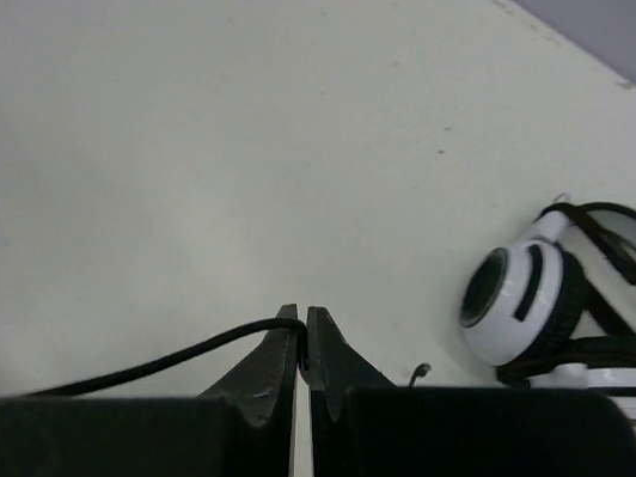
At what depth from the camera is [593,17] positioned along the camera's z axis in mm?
472

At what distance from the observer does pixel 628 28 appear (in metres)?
0.456

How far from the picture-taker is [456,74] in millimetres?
481

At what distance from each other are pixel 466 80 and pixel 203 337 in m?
0.357

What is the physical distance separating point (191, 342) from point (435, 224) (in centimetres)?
23.3

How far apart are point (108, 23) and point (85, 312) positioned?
30.6 centimetres

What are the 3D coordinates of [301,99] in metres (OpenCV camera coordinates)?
(-0.016, -0.136, 0.462)

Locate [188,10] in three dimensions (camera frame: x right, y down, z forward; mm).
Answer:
(-138, -243, 494)

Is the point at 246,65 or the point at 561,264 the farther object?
the point at 246,65

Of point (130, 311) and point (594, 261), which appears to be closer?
point (130, 311)

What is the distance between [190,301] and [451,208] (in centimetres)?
24.4

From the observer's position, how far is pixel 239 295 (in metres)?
0.392

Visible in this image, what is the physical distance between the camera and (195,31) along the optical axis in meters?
0.485

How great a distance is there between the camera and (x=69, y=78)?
1.504 ft

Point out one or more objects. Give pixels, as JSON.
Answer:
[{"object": "black cable", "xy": [219, 336]}]

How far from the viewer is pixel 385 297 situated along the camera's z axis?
39.8cm

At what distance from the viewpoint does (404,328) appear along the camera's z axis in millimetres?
390

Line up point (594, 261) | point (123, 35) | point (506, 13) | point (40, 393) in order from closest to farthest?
1. point (40, 393)
2. point (594, 261)
3. point (123, 35)
4. point (506, 13)
